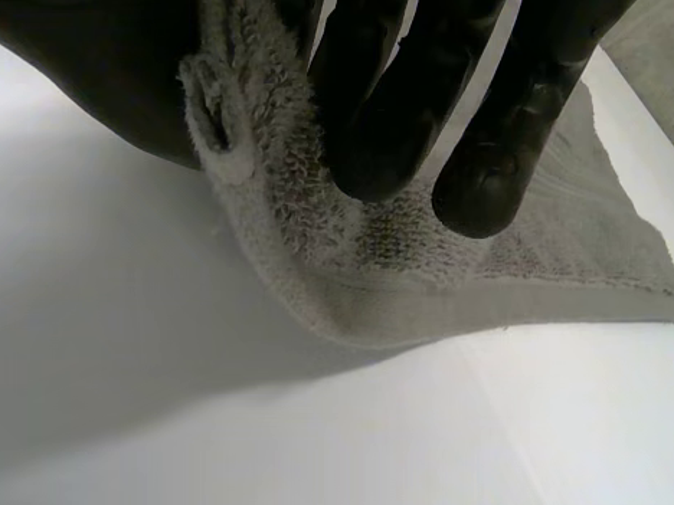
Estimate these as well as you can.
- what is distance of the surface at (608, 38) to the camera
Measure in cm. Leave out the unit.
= 65.8
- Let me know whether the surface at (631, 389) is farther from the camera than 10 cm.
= Yes.
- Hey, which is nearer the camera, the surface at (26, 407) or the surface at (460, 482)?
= surface at (26, 407)
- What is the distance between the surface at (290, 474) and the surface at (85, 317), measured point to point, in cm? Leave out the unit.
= 6.4
